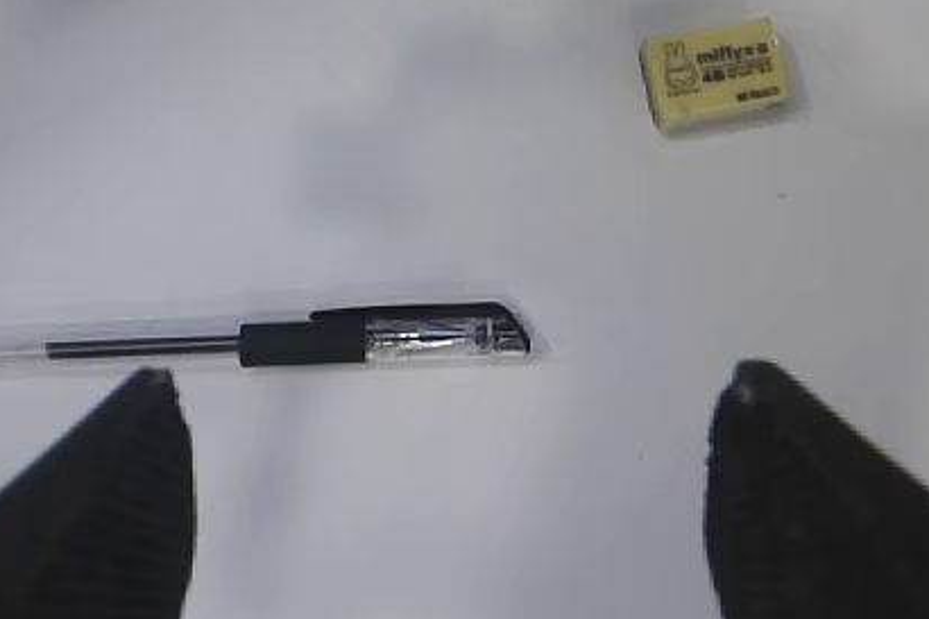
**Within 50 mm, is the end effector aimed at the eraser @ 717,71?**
No.

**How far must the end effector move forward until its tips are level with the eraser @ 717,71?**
About 15.5 cm.

